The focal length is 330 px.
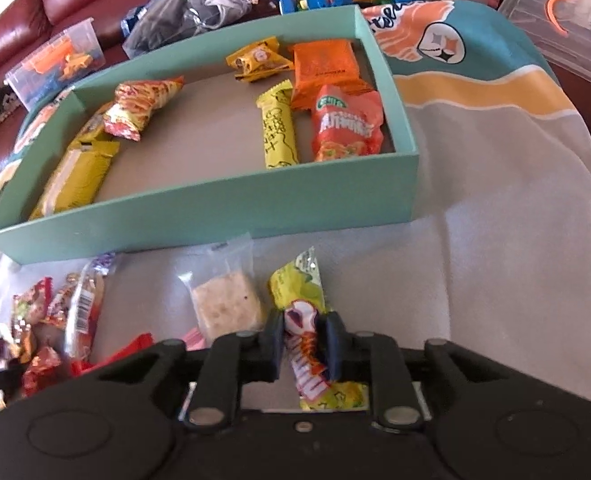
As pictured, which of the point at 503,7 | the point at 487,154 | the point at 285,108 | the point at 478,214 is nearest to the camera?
the point at 478,214

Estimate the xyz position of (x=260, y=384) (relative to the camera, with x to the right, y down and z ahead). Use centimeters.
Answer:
(-1.9, 7.6, 16.3)

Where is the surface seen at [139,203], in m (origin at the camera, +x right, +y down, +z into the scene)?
(-0.093, -0.022, 0.183)

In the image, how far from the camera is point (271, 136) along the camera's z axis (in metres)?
0.227

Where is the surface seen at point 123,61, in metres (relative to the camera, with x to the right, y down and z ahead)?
(-0.432, -0.446, 0.666)

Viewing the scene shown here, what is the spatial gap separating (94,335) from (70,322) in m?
0.020

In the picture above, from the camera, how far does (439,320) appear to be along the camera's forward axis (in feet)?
0.532

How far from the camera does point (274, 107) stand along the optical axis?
0.799 feet

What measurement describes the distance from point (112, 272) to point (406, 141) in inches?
8.74

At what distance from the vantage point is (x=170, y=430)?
0.049m

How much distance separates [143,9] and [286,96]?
0.739 metres

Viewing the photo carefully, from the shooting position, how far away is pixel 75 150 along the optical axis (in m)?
0.281

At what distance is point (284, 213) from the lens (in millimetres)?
191

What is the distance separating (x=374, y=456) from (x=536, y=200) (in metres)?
0.213

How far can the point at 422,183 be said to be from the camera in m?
0.209

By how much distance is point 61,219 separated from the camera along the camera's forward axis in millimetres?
195

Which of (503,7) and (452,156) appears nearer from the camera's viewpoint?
(452,156)

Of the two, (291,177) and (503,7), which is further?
(503,7)

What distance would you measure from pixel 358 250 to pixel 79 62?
0.886m

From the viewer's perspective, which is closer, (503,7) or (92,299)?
(92,299)

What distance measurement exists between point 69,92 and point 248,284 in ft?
1.269

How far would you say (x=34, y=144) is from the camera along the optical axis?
288mm

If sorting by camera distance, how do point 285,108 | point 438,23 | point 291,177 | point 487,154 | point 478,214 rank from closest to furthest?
point 291,177
point 478,214
point 487,154
point 285,108
point 438,23
